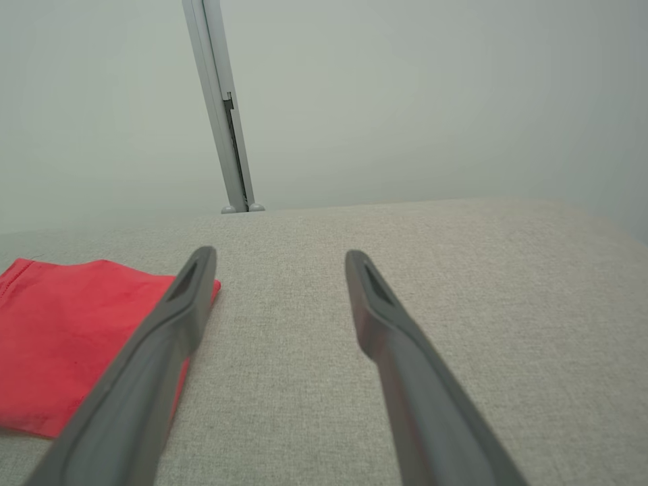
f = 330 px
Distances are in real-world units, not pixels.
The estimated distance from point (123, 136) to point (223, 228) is 17.7in.
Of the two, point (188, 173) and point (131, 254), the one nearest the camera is point (131, 254).
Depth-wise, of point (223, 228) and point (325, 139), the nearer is point (223, 228).
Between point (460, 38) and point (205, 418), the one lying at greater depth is point (460, 38).
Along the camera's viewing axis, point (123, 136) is 26.9in out.
